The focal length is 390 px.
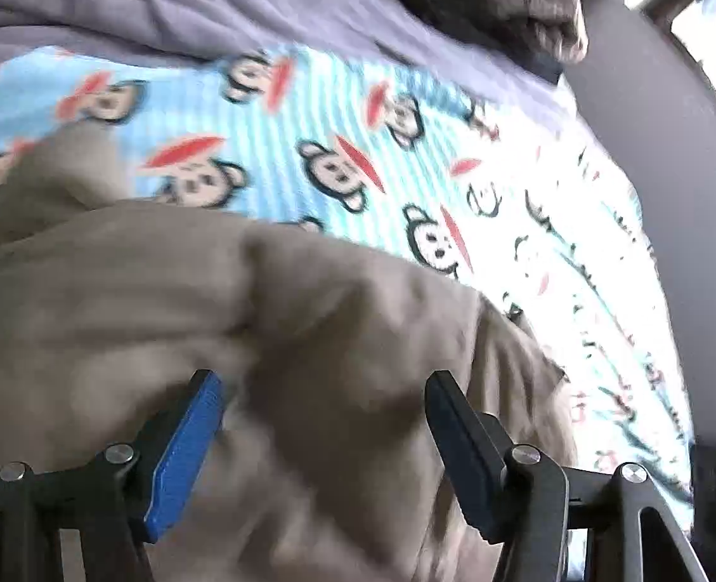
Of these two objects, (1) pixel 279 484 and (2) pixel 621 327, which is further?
(2) pixel 621 327

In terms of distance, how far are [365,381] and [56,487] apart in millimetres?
102

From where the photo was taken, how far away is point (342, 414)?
130 mm

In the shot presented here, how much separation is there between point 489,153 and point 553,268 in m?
0.163

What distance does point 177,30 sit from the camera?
294mm

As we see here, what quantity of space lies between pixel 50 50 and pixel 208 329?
32.9 cm

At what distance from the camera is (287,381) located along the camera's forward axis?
0.448 feet

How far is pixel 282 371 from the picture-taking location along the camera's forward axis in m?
0.138

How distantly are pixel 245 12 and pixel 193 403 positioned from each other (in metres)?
0.438

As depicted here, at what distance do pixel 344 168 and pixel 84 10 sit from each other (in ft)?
1.096

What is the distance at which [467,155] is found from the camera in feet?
1.376

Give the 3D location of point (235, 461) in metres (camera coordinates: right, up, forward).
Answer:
(-0.042, -0.060, 0.123)

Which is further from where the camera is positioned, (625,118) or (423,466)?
(625,118)

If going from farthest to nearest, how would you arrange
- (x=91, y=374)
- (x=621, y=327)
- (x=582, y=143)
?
(x=582, y=143) → (x=621, y=327) → (x=91, y=374)

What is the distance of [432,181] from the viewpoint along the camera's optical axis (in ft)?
1.240

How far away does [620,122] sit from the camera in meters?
0.948

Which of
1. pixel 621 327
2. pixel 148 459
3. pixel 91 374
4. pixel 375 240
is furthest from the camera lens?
pixel 621 327

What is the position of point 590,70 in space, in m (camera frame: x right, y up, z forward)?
(0.808, 0.719, 0.985)

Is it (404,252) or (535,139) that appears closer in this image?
(404,252)

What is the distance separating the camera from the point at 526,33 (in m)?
0.559

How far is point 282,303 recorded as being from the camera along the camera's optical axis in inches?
5.43

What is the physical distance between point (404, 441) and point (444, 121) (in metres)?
0.397

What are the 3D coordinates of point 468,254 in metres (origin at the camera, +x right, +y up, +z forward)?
(0.108, 0.035, 0.369)
